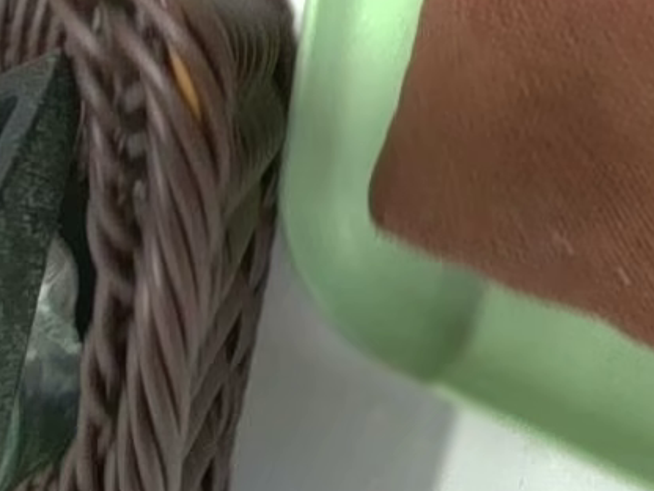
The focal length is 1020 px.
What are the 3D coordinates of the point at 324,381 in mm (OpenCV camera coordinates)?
(0, 32, 247)

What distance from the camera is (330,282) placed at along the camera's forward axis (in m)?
0.219

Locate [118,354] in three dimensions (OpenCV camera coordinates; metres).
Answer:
(-0.028, 0.014, 0.143)

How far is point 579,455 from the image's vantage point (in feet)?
0.666

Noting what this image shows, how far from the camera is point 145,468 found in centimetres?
14.8

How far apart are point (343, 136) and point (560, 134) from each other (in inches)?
3.44

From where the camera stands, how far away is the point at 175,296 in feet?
0.454

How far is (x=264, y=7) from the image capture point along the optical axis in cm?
20.2

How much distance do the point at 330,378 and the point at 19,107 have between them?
0.489 ft

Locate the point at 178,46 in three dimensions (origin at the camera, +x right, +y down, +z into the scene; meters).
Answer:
(-0.018, -0.024, 0.124)

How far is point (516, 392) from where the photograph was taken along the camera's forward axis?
0.209m

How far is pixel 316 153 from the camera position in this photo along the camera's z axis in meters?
0.215

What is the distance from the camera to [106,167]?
5.15 inches

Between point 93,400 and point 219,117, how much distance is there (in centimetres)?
4.5

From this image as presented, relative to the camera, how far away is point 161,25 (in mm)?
123
